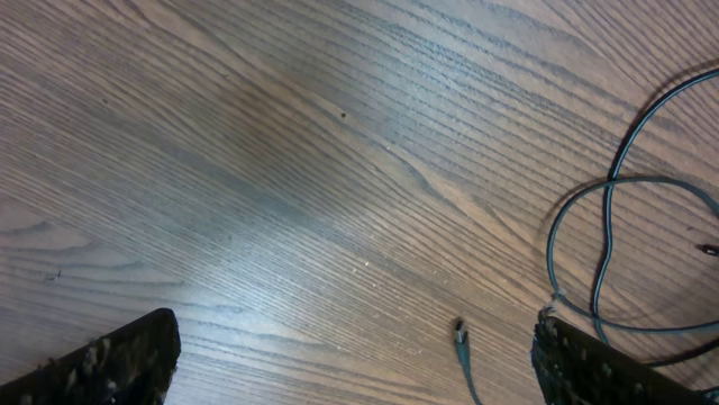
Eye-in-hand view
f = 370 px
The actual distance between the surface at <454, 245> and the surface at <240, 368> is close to twenty centimetres.
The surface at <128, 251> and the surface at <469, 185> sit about twenty-four centimetres from each other.
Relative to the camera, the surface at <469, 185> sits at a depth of twenty-six centimetres.
